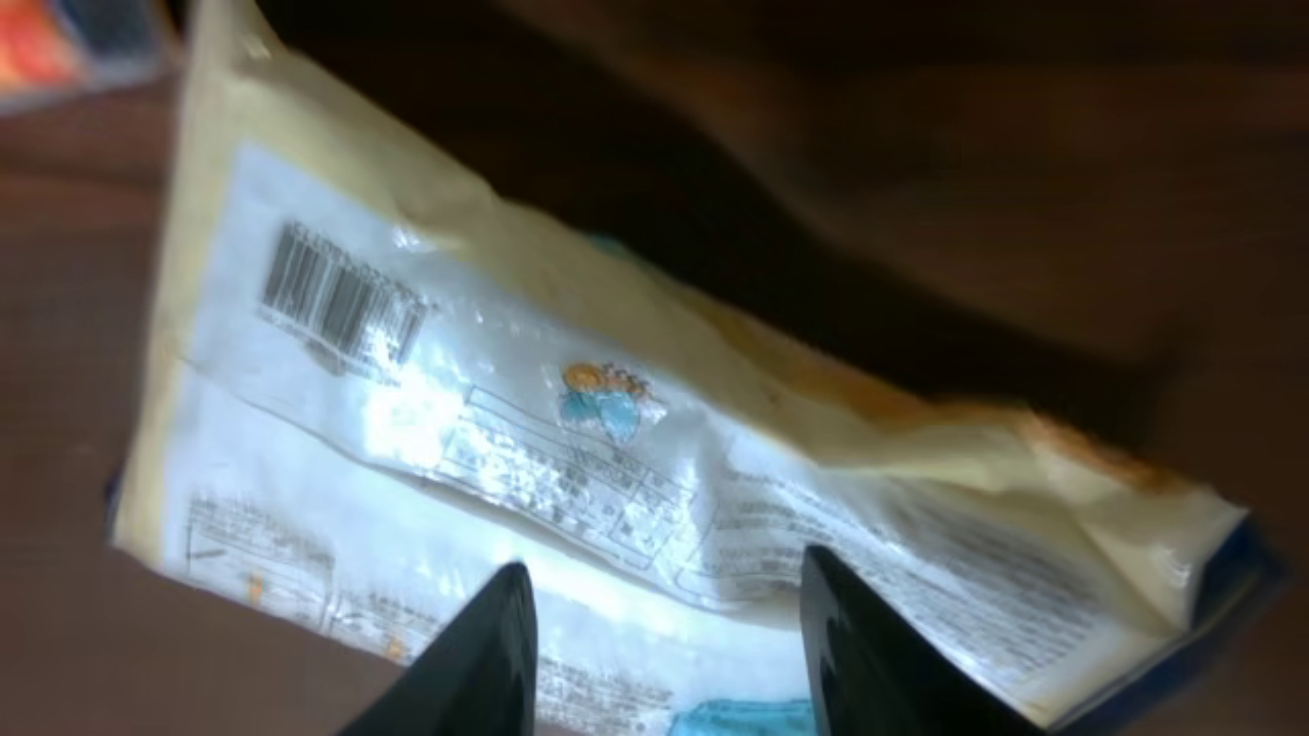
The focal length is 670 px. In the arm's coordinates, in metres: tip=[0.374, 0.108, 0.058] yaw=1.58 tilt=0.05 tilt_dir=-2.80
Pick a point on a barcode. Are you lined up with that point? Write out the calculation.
Barcode: pixel (356, 309)
Where the gripper would land: (653, 435)
Gap right in the picture ≈ -0.060 m
Gap up in the picture ≈ 0.027 m
Picture right, in the arm's axes = (cos(yaw), sin(yaw)) = (cos(1.58), sin(1.58)) = (-0.009, 1.000)
Picture up, in the arm's axes = (-sin(yaw), cos(yaw)) = (-1.000, -0.009)
Move = gap right * picture right + gap up * picture up = -0.060 * (-0.009, 1.000) + 0.027 * (-1.000, -0.009) = (-0.026, -0.060) m
New position = tip + move = (0.374, 0.108) + (-0.026, -0.060) = (0.348, 0.048) m
Length of the move = sqrt((-0.026)^2 + (-0.060)^2) = 0.065 m
Lined up (within 0.02 m)? 0.065 >= 0.02, so no
